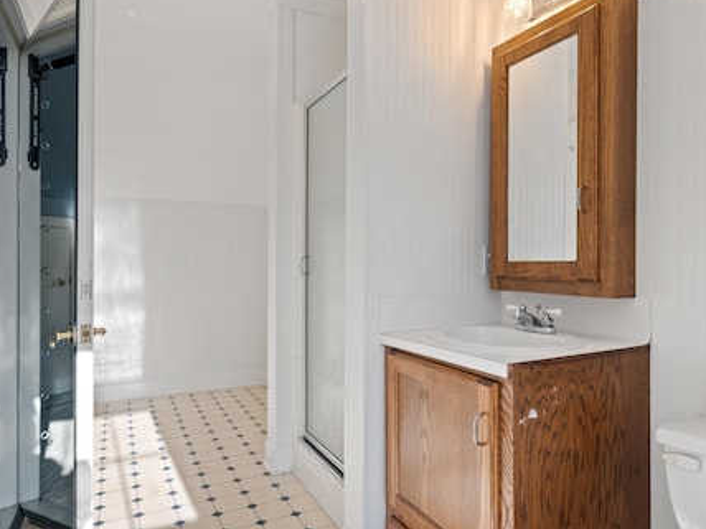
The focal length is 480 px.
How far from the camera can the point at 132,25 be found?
313cm

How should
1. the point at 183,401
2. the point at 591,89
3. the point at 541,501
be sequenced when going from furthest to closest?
the point at 183,401 > the point at 591,89 > the point at 541,501

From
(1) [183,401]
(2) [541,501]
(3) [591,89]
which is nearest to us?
(2) [541,501]

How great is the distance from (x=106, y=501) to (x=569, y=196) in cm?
251

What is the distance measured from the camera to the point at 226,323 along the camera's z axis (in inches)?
178

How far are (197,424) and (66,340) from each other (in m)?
1.98

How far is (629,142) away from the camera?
4.96 ft

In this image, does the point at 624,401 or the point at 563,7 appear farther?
the point at 563,7

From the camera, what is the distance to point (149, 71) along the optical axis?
3617mm

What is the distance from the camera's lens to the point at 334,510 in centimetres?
216

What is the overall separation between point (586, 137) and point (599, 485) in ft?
3.51

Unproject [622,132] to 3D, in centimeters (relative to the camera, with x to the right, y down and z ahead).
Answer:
(85, -41, 150)

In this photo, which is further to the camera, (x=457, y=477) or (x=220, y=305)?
(x=220, y=305)

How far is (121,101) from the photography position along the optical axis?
3.74 metres

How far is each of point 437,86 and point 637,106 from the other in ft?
2.28

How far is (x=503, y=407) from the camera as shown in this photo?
1.22m

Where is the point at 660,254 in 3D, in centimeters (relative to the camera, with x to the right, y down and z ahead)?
(96, -3, 145)

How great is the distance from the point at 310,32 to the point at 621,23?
182 cm

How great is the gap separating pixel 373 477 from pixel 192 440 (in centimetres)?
186

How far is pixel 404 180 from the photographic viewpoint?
5.89 feet

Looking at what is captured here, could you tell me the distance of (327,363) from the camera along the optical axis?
2496mm

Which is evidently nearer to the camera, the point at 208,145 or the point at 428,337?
the point at 428,337

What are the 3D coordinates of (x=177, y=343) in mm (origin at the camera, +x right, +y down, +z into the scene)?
(-1565, 716, 4296)
